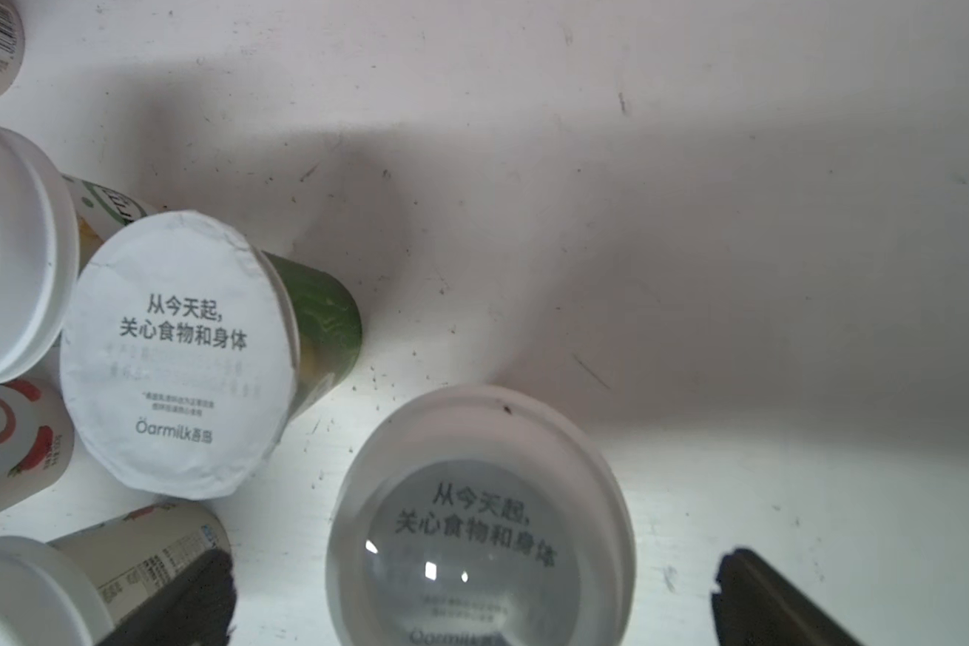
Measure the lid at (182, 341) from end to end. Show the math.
Actual size ≈ 6.9 cm
Opposite edges: (152, 491), (208, 218)
Size in the image = √((208 - 152)² + (491 - 218)²) = 279 px
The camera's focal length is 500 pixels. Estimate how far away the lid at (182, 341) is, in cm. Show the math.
Distance = focal length · actual size / size in the image = 500 · 6.9 / 279 = 12.4 cm
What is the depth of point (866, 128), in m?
0.16
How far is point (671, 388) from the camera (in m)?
0.17
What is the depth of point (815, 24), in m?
0.16
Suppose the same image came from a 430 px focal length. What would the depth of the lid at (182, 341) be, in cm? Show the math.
Distance = focal length · actual size / size in the image = 430 · 6.9 / 279 = 10.6 cm
